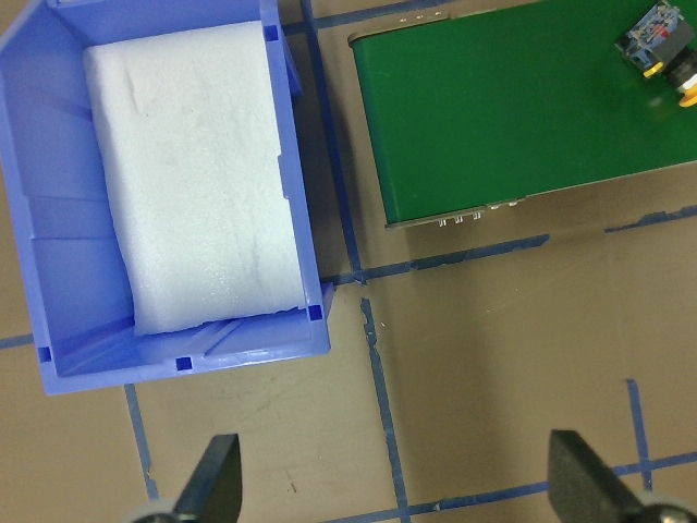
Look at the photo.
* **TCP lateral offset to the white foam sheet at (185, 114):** 160 millimetres left.
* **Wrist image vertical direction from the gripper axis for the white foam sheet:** Up.
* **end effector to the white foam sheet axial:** 301 millimetres.
